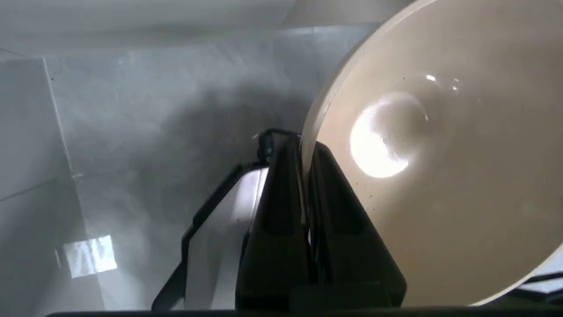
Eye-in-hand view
The scene depth at the point at (205, 18) is 13.3in.
From the lens, the point at (95, 302) is about 24.9in away.
Comparing the point at (22, 147) with the point at (154, 92), the nearer to the camera is the point at (22, 147).
The z-distance from the camera to the point at (42, 117) is 20.8in.
Seen from the camera, the point at (222, 216) lies at a depth of 17.4in.
The point at (90, 128) appears at a camera distance of 22.6in.
